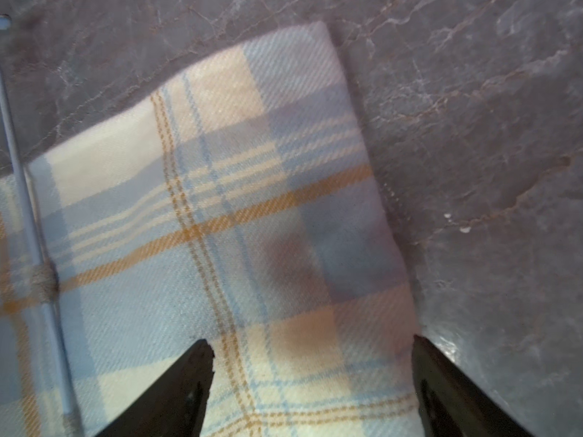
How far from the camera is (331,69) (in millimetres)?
130

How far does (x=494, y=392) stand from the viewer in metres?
0.118

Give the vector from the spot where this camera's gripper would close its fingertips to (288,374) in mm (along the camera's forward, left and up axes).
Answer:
(32, 8, -26)

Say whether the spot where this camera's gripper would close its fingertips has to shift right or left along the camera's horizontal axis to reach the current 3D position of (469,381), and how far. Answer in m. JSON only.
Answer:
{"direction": "right", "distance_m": 0.044}

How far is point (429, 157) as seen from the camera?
0.130 meters

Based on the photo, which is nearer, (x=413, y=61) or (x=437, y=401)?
(x=437, y=401)

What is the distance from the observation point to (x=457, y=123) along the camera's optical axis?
0.127 m

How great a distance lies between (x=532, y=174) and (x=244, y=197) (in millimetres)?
149

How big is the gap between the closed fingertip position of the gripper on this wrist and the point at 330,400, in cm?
4.4

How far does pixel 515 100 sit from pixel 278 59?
0.127 m

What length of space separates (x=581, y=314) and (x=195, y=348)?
0.571 ft

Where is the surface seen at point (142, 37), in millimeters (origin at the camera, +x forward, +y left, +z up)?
(186, 109, 124)

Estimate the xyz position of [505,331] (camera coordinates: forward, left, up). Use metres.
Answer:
(0.117, -0.108, -0.053)

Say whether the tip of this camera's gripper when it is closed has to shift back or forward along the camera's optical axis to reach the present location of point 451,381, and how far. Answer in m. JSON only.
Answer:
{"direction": "back", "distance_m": 0.027}

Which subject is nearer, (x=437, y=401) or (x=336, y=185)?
(x=437, y=401)

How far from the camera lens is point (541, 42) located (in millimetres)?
117

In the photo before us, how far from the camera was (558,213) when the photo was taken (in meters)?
0.113

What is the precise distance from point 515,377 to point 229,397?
0.146m

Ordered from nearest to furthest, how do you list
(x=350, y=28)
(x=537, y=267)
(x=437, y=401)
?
(x=437, y=401) → (x=537, y=267) → (x=350, y=28)

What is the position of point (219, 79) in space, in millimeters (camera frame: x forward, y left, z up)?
(136, 39, 71)

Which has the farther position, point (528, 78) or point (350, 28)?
point (350, 28)

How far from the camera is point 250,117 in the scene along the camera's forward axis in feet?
0.437

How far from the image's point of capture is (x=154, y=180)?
0.482ft

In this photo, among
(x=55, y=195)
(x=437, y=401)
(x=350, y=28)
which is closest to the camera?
(x=437, y=401)

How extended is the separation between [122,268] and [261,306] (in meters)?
0.089

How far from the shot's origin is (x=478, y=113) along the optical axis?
124 millimetres

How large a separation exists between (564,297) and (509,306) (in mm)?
24
